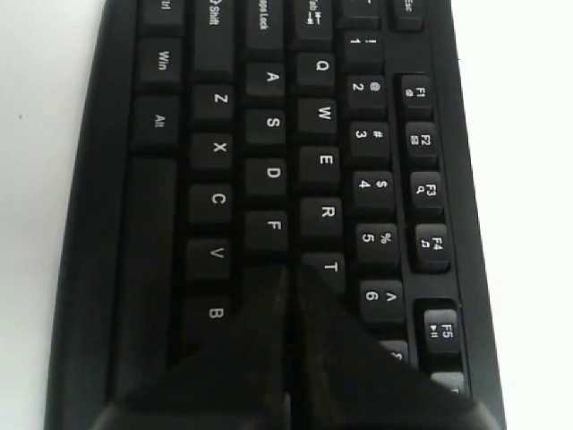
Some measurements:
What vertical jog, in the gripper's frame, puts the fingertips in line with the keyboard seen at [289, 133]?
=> up: 4.0 cm
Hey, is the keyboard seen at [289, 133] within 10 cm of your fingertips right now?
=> yes
